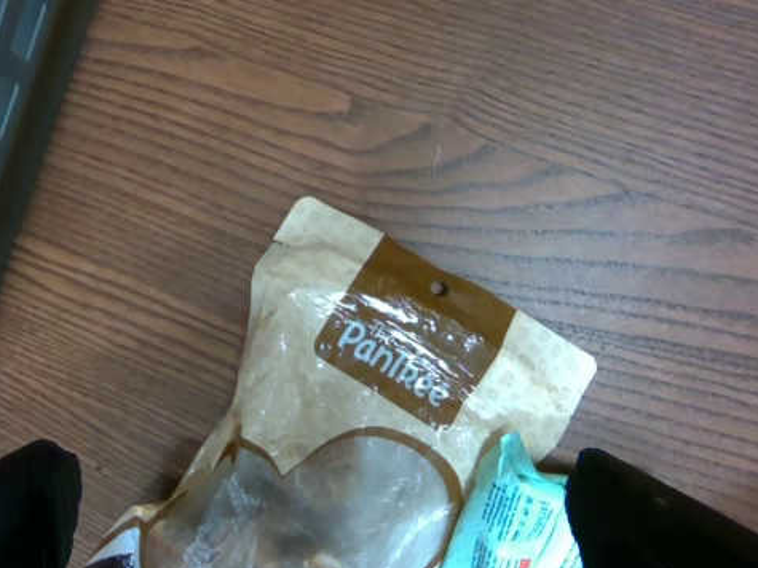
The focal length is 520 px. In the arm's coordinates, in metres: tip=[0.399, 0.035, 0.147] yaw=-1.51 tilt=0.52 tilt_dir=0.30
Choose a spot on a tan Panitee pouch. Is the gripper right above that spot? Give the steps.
Tan Panitee pouch: at (399, 367)
Where the gripper would land: (355, 380)
Error right in the picture ≈ 0.019 m
Error up in the picture ≈ 0.006 m
Picture right, in the arm's axes = (cos(yaw), sin(yaw)) = (cos(-1.51), sin(-1.51)) = (0.061, -0.998)
Picture up, in the arm's axes = (-sin(yaw), cos(yaw)) = (0.998, 0.061)
Move = error right × picture right + error up × picture up = 0.019 × (0.061, -0.998) + 0.006 × (0.998, 0.061) = (0.007, -0.019) m
New position = tip + move = (0.399, 0.035) + (0.007, -0.019) = (0.406, 0.016) m
Distance to move = √(0.007² + (-0.019)²) = 0.02025 m
Lined up (within 0.02 m)? 0.02025 ≥ 0.02, so no
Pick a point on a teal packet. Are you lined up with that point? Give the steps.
Teal packet: at (513, 536)
Where the gripper would land: (355, 380)
Error right in the picture ≈ 0.065 m
Error up in the picture ≈ -0.059 m
Picture right, in the arm's axes = (cos(yaw), sin(yaw)) = (cos(-1.51), sin(-1.51)) = (0.061, -0.998)
Picture up, in the arm's axes = (-sin(yaw), cos(yaw)) = (0.998, 0.061)
Move = error right × picture right + error up × picture up = 0.065 × (0.061, -0.998) + (-0.059) × (0.998, 0.061) = (-0.055, -0.068) m
New position = tip + move = (0.399, 0.035) + (-0.055, -0.068) = (0.344, -0.033) m
Distance to move = √((-0.055)² + (-0.068)²) = 0.087 m
Lined up (within 0.02 m)? 0.087 ≥ 0.02, so no
